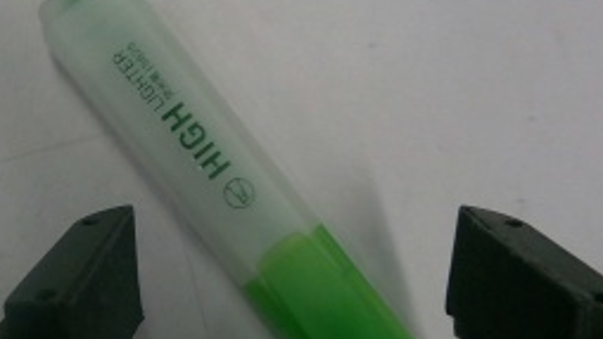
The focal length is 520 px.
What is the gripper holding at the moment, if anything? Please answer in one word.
Nothing
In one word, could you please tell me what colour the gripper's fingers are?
Black
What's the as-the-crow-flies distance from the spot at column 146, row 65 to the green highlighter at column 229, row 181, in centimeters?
Approximately 3.2 centimeters.
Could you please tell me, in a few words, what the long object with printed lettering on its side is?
A highlighter pen
